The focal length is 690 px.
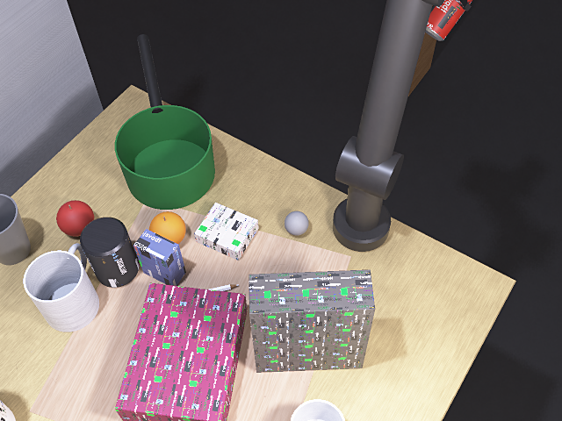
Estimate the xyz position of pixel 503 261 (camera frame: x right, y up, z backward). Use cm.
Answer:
(70.5, -16.3, -217.1)

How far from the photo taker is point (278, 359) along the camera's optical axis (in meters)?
1.021

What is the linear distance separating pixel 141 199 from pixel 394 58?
21.65 inches

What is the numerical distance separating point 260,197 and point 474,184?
4.255 feet

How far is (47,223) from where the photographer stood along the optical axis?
122.9cm

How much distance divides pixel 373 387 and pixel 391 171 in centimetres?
33.1

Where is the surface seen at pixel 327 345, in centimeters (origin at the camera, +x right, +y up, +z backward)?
(6.7, -19.3, -98.5)

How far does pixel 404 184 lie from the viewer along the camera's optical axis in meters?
2.348

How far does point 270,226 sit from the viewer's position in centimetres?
121.7

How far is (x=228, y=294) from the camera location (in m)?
1.075

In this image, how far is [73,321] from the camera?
42.65 inches

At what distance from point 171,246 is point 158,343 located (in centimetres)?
15.5

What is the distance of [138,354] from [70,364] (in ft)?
0.435

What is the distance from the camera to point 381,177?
102.5 cm

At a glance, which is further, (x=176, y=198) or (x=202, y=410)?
(x=176, y=198)

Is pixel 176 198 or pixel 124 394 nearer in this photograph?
pixel 124 394

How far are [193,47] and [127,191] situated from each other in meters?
1.606

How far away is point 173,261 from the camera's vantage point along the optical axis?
1.099 m

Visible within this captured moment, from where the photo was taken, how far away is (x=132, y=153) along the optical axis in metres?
1.288

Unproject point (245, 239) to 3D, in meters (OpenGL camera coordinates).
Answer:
(-0.060, -0.049, -1.169)
